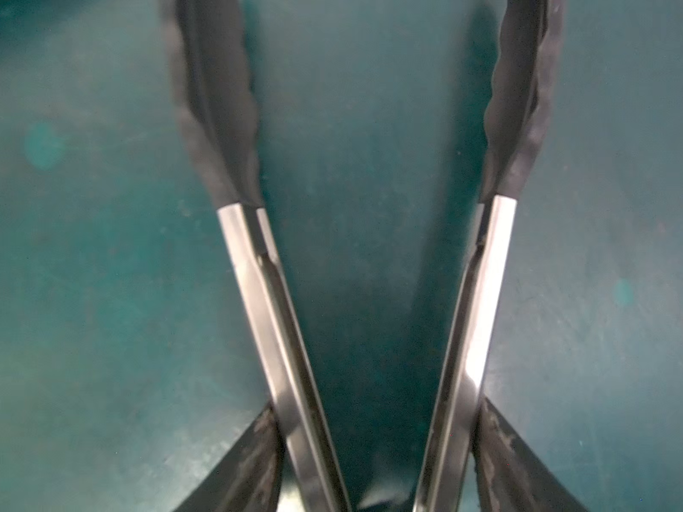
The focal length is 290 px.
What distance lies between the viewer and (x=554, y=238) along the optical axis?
0.098 metres

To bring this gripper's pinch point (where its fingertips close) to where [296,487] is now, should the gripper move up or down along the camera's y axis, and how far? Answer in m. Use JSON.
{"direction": "down", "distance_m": 0.021}

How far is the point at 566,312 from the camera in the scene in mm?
97

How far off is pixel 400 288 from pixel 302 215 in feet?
0.136

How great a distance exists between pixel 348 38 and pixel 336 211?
2.31 inches

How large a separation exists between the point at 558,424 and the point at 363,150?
0.382 ft

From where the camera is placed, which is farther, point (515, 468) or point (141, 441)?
point (141, 441)

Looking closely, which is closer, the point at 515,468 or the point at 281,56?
the point at 515,468

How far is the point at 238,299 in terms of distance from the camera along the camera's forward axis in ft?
0.335

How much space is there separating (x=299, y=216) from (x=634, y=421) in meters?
0.142

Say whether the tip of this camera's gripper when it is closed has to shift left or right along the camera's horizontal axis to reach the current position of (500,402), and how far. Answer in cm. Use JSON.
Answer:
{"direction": "right", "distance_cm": 4.4}

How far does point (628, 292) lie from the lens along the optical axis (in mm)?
96

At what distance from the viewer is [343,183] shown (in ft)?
0.332

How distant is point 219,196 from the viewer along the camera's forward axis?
0.086 meters

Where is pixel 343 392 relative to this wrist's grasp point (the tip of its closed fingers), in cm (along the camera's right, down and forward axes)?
(-1.1, -0.5, 0.4)

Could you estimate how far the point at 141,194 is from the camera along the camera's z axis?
10.4 cm

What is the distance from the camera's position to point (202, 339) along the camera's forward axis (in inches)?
4.03

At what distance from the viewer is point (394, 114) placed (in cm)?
10.1

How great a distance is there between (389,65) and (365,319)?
0.280 ft

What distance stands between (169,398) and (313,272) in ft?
0.197

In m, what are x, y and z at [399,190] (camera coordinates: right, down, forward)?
(0.021, -0.022, 0.100)

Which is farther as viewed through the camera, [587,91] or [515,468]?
[587,91]

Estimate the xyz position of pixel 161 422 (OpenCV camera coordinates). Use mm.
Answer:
(-57, 50, 102)

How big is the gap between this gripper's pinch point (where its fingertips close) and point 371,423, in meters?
0.007

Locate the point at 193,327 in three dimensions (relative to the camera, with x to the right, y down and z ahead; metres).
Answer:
(-0.048, 0.022, 0.103)
